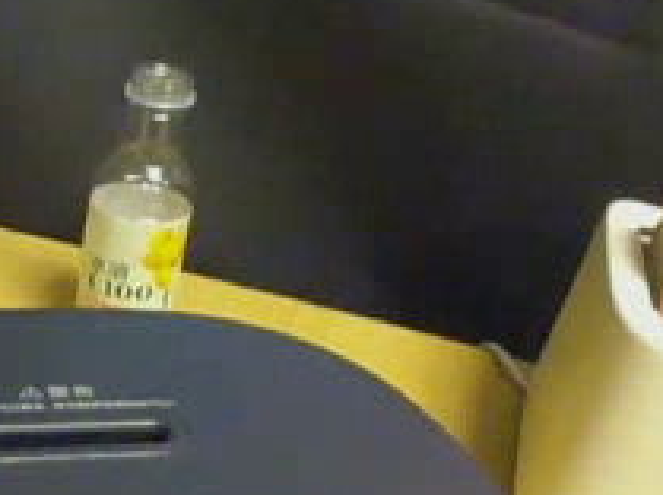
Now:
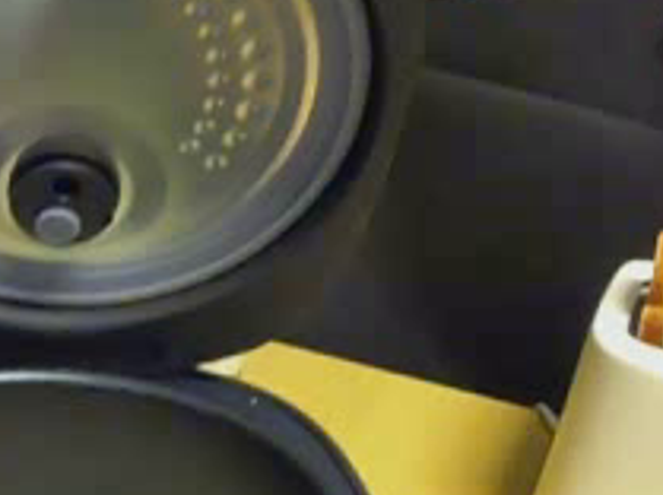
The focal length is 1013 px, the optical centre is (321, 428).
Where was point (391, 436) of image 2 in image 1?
hidden
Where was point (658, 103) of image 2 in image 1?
[630, 19]
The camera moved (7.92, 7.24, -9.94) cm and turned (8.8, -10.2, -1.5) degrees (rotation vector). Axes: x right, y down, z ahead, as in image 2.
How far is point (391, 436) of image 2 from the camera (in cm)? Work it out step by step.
Match in image 1: hidden, so can't triangulate
Depth by eye ≈ 74.9 cm
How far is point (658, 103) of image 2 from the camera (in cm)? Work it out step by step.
Match in image 1: (630, 19)
Lens distortion: too large to triangulate
Depth by eye ≈ 74.9 cm
